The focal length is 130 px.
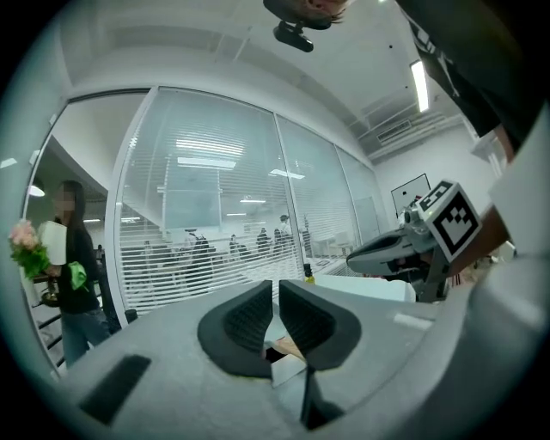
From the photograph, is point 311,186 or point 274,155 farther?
point 311,186

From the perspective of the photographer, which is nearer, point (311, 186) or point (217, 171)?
point (217, 171)

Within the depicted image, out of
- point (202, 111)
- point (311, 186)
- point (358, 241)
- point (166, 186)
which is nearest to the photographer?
point (166, 186)

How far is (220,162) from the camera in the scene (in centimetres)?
73.8

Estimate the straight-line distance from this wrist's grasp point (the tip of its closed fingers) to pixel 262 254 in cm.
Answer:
69.8

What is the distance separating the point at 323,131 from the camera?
156.2 centimetres

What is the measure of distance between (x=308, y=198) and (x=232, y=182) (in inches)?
25.06

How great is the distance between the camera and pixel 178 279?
1.709ft

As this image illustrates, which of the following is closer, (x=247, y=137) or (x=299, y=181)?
(x=247, y=137)

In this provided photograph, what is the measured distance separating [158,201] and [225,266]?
1.617ft

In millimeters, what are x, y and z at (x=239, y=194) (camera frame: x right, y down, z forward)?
(-222, -145, 774)

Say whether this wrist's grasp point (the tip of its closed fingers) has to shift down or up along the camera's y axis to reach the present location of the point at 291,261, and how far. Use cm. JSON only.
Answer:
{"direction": "down", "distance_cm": 25.0}

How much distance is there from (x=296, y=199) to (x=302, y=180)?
0.670 ft

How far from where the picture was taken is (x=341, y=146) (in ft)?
5.911

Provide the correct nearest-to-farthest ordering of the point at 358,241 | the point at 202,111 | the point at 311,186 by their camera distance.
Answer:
1. the point at 202,111
2. the point at 311,186
3. the point at 358,241

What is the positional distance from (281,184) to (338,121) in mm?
2373

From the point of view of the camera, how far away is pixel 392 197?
103.81 inches

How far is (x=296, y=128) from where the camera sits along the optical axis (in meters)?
1.232

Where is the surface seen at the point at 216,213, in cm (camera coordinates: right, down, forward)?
(-32.9, -2.7, 68.4)

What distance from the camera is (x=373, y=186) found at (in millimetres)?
2445

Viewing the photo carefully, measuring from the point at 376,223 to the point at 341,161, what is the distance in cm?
139.8

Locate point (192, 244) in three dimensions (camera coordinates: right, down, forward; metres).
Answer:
(-0.423, 0.134, 0.596)

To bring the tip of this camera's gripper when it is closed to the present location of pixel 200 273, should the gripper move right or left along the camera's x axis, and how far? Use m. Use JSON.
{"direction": "left", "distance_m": 0.393}

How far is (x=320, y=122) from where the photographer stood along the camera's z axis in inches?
63.45

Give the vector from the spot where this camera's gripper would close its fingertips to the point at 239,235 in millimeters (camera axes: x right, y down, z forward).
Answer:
(-217, 43, 623)

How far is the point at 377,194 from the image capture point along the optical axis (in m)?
2.555

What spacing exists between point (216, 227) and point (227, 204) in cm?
14.2
